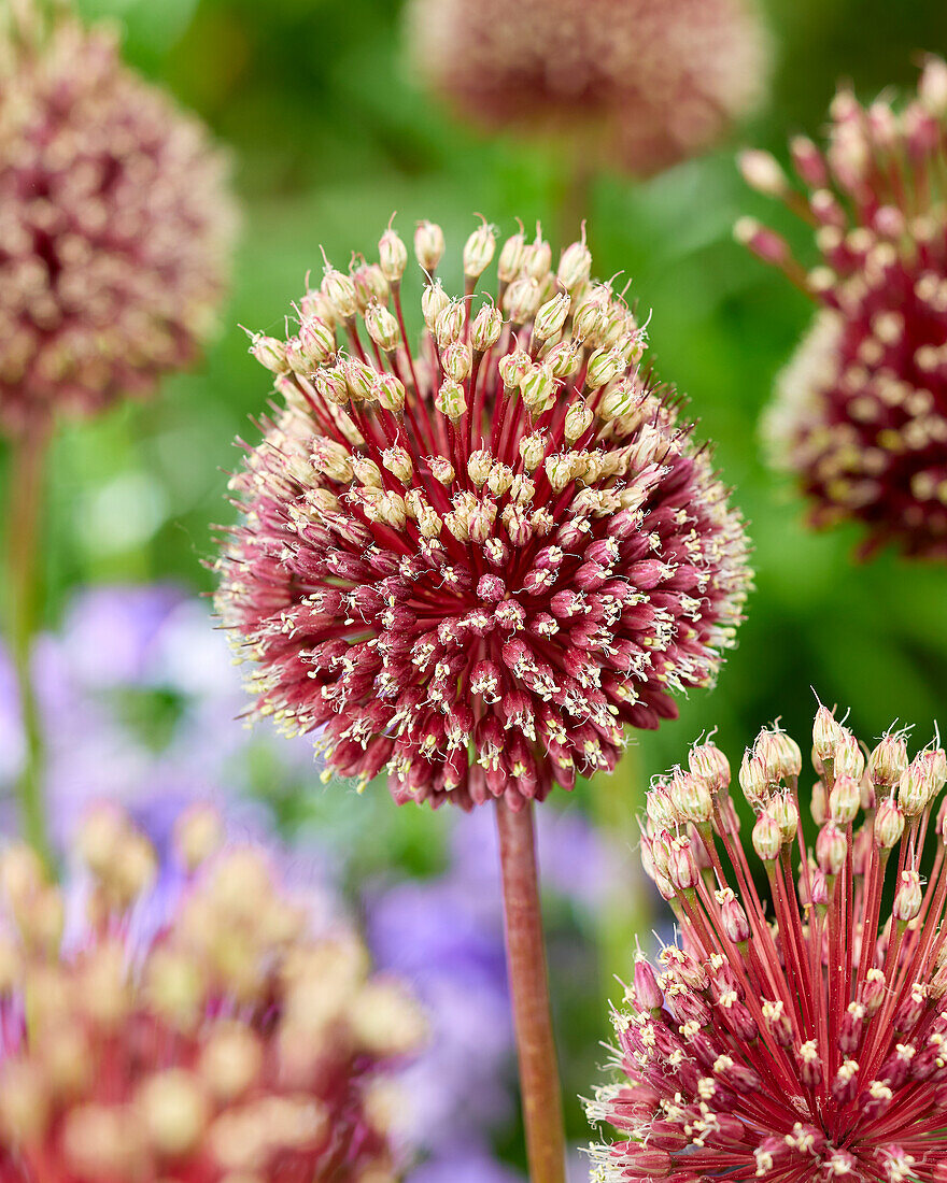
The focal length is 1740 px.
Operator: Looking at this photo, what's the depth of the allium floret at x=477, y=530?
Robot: 17.3cm.
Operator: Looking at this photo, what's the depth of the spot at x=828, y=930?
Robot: 17.9cm.
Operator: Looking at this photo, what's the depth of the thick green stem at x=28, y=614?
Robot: 26.5cm.
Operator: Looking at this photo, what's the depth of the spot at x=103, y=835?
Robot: 18.5cm.
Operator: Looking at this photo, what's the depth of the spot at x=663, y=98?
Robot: 31.3cm.
